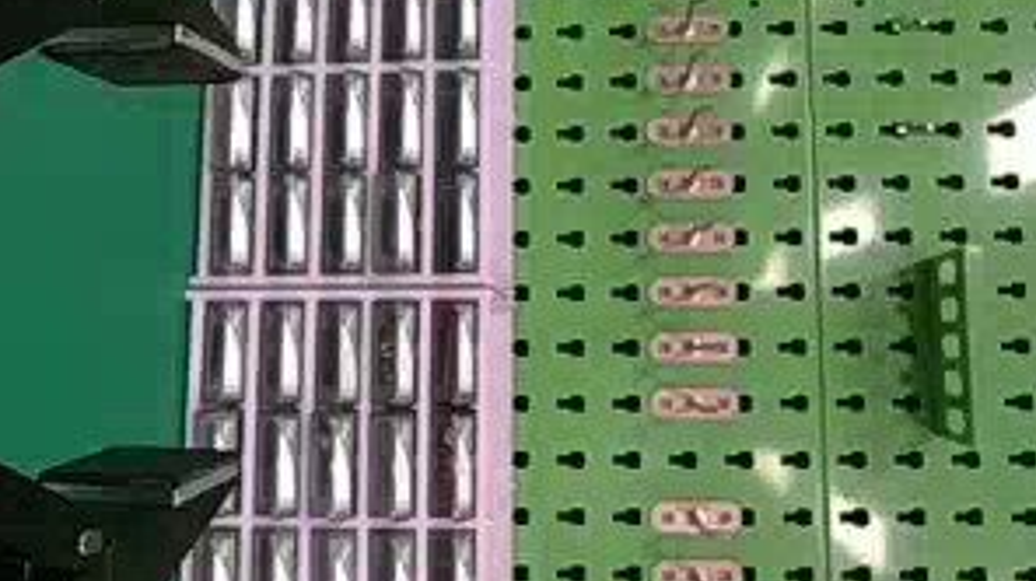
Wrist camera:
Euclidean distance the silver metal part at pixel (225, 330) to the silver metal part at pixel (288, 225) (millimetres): 88
